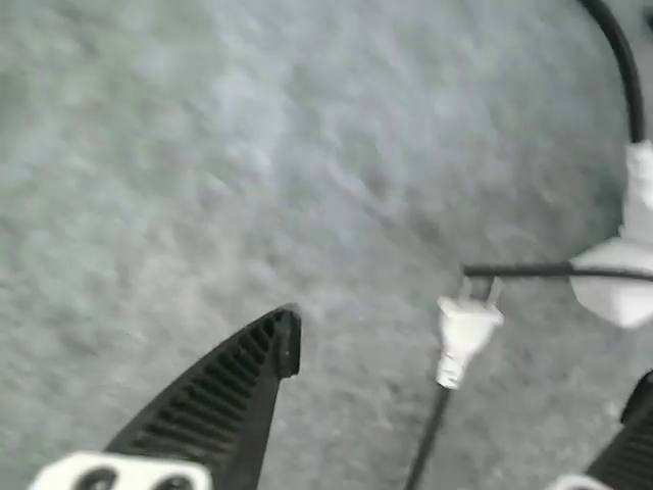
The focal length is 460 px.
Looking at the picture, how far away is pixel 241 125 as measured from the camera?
16.8 cm

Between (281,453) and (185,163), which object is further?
(281,453)

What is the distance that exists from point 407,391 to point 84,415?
13.7 centimetres

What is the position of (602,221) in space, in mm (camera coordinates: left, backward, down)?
(-111, -194, -10)

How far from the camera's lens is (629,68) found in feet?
0.577

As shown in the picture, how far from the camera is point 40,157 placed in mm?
164

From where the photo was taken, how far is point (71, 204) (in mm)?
170

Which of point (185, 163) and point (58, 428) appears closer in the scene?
point (185, 163)

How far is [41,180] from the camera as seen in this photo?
0.166 metres

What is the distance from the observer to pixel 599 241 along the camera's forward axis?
0.196 meters

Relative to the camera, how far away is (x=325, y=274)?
18.6 centimetres

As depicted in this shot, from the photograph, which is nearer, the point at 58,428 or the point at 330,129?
the point at 330,129

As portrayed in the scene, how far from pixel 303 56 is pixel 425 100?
48 mm

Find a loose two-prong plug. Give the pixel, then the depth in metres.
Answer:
[464, 329], 0.191 metres

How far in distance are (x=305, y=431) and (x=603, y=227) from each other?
0.155 metres

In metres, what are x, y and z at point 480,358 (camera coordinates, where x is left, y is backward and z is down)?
(-0.063, -0.204, 0.050)

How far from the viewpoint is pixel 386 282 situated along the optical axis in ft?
0.621

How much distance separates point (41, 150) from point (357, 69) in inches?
4.58
